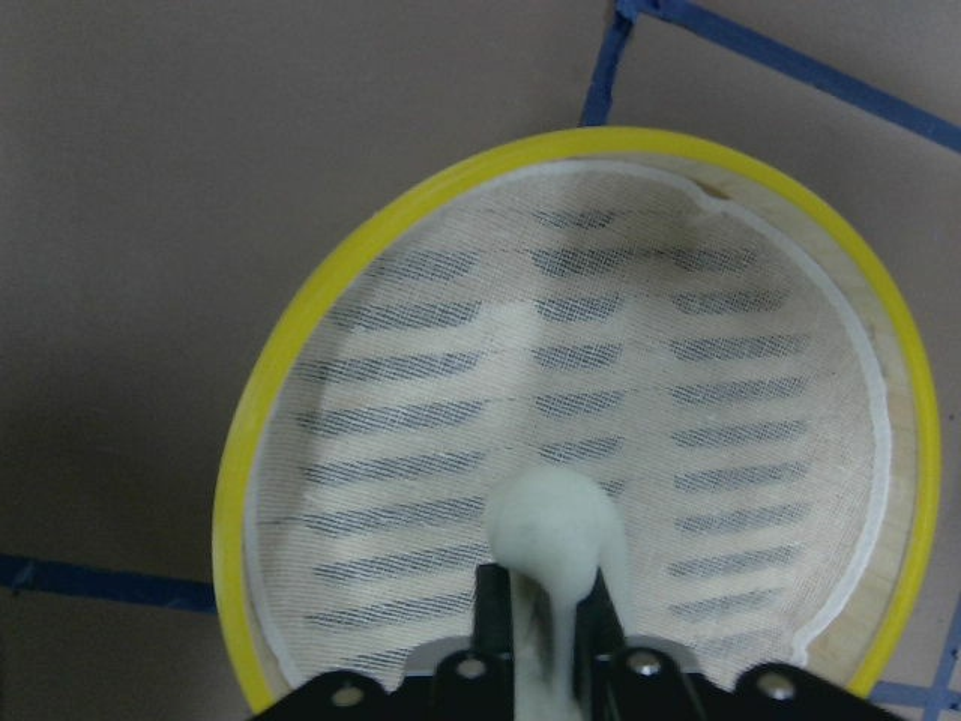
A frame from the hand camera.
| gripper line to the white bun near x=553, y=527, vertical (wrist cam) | up by 1.8 centimetres |
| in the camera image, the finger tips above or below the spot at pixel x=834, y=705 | above |
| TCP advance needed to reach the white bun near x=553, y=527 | 0.6 centimetres |
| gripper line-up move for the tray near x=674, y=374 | right by 5.0 centimetres, then up by 4.5 centimetres |
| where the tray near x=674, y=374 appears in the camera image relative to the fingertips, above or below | above |
